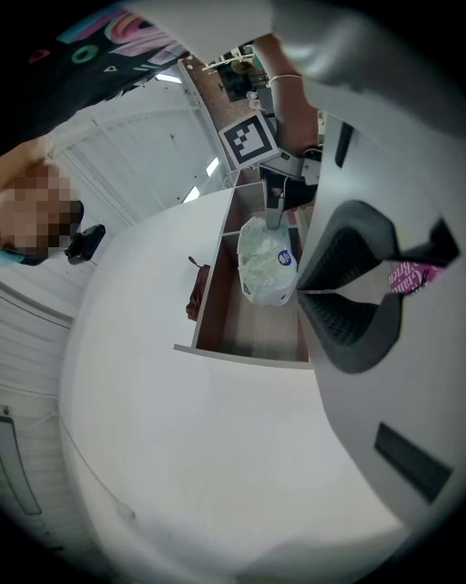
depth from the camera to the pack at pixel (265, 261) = 9in.
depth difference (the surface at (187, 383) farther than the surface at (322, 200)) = 12in.
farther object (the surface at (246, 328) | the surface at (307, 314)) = The surface at (246, 328).
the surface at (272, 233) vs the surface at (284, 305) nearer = The surface at (272, 233).
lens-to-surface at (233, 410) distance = 11in.
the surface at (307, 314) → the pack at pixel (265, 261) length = 7in.
